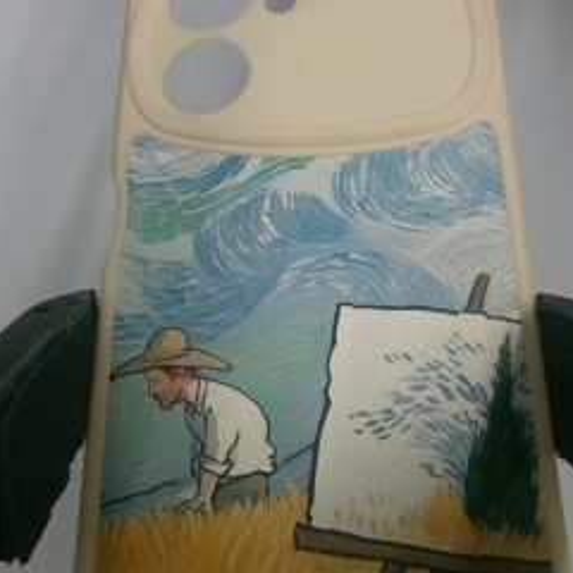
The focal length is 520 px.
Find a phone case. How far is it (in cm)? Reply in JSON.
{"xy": [321, 440], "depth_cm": 7.5}
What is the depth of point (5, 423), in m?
0.060
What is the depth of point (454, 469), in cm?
7.4
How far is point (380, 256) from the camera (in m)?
0.084
